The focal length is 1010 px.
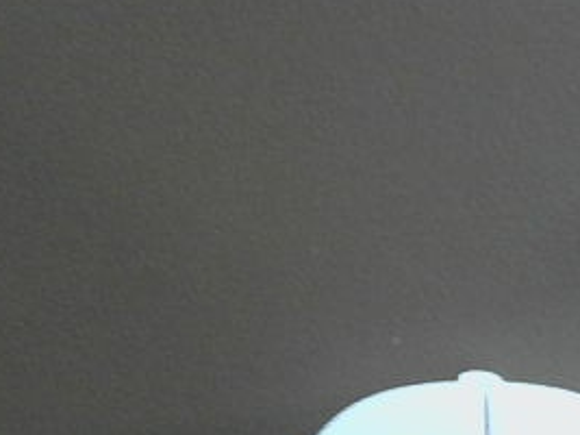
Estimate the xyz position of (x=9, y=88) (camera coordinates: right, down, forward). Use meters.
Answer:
(-0.038, -0.018, 0.142)

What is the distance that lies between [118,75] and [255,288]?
3.5cm

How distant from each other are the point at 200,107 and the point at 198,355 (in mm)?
35

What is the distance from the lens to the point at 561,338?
5.61 inches

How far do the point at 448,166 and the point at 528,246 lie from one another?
0.016m

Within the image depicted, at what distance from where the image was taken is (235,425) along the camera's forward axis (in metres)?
0.148

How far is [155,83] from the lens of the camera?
0.140 meters

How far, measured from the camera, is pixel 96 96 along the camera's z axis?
14.1 centimetres

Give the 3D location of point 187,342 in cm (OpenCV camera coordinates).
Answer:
(-1.4, 1.8, 14.6)

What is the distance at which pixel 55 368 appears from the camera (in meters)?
0.149

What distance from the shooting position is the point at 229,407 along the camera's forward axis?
0.148m

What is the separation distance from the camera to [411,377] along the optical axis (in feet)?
0.476

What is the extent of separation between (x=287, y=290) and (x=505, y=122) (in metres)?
0.038

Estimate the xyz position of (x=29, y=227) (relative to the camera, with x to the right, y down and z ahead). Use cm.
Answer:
(-3.6, 0.1, 14.5)

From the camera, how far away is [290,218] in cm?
14.2

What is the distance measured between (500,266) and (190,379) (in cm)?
4.7

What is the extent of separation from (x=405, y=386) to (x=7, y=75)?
2.76 inches

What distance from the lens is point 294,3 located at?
137mm
